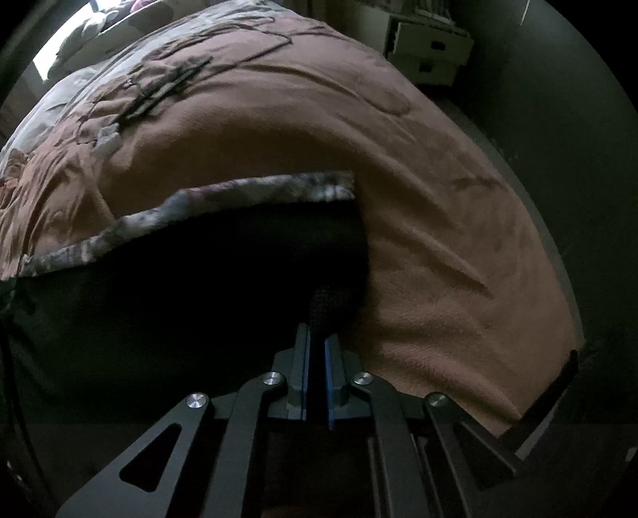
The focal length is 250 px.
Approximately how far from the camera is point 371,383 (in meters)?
0.081

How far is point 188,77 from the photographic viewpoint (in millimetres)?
160

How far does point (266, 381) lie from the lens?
81 millimetres

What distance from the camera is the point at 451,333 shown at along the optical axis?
0.125m

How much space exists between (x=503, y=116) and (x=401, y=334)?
126.4cm

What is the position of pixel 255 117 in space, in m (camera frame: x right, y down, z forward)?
(-0.037, -0.096, 0.135)

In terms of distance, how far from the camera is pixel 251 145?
0.456ft

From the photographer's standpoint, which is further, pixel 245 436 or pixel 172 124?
pixel 172 124

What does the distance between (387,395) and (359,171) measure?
0.127 metres

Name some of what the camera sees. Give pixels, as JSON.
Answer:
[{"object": "shirt", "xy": [199, 302]}]

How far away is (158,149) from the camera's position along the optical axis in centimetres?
12.9

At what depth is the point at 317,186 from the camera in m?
0.139

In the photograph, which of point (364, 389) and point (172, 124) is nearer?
point (364, 389)

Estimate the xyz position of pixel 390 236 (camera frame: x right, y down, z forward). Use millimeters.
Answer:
(45, -20, 145)

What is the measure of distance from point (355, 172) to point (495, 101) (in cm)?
123.5

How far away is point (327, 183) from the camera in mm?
141
